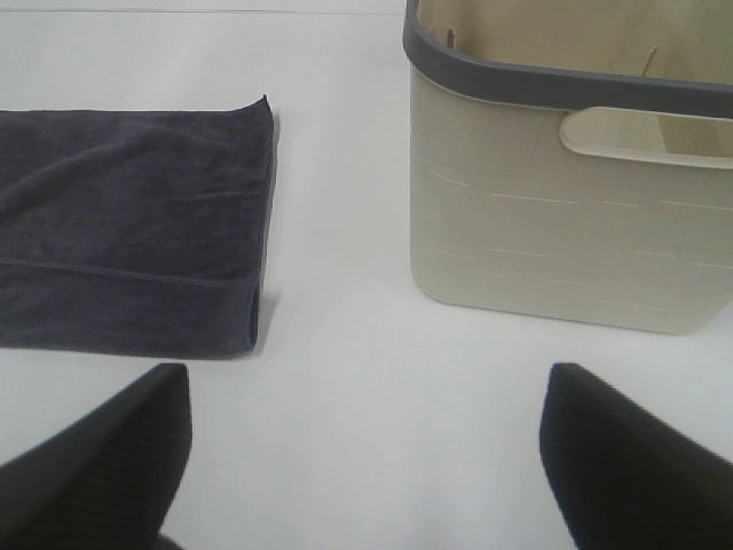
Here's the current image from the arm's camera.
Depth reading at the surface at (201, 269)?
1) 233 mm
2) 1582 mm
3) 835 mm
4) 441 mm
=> 4
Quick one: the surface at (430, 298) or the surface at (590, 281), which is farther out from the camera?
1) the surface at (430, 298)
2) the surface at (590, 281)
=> 1
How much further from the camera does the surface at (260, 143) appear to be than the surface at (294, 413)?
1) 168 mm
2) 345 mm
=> 1
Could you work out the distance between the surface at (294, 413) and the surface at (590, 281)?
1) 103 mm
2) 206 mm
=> 2
